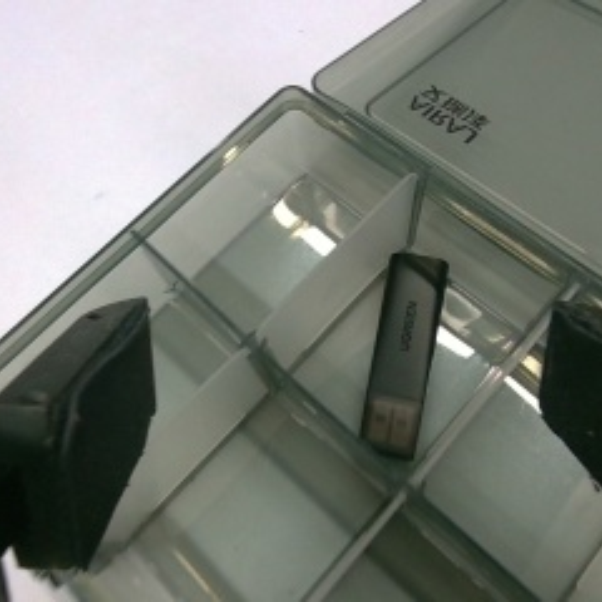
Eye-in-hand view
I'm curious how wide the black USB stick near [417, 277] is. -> 0.016 meters
